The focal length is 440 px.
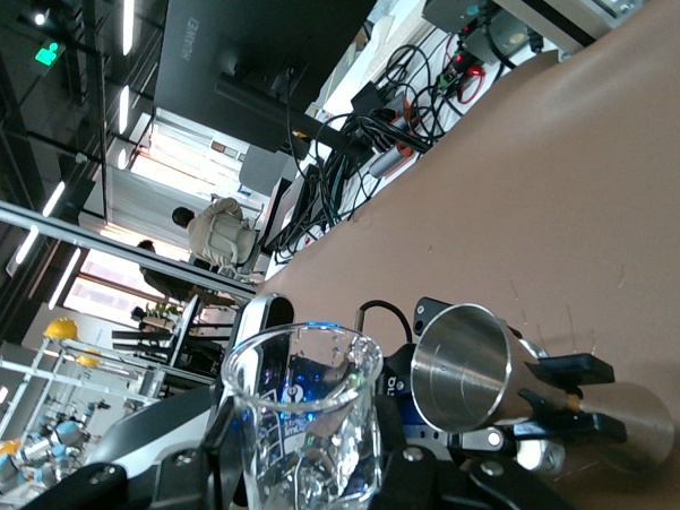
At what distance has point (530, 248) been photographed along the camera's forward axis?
15.21 inches

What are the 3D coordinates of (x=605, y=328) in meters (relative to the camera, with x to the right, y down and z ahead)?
(0.180, 0.050, 0.295)

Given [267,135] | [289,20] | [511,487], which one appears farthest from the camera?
[267,135]

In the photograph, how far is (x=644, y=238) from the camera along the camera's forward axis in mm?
292

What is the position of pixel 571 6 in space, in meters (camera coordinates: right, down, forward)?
(0.194, -0.209, 0.363)

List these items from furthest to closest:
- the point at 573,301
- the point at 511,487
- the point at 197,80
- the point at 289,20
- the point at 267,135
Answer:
the point at 267,135 → the point at 197,80 → the point at 289,20 → the point at 573,301 → the point at 511,487

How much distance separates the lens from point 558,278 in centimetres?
34.6

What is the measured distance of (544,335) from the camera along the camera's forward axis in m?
0.338

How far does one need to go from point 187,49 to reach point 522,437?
0.912m

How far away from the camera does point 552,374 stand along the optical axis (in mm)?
170

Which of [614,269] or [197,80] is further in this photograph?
[197,80]

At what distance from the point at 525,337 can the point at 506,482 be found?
10.88 inches

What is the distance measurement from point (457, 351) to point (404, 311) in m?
0.372

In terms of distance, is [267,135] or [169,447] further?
[267,135]

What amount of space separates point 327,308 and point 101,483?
0.683m

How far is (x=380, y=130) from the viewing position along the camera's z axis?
0.678 meters

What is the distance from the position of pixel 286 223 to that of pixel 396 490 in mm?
1084

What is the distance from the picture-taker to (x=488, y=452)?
7.02 inches

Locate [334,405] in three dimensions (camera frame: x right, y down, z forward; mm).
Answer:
(-2, 42, 121)

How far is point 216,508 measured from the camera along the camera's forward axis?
0.118 metres

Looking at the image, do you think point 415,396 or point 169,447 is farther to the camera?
point 169,447

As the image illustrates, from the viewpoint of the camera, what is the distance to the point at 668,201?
0.287 metres

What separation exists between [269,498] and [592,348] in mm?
256
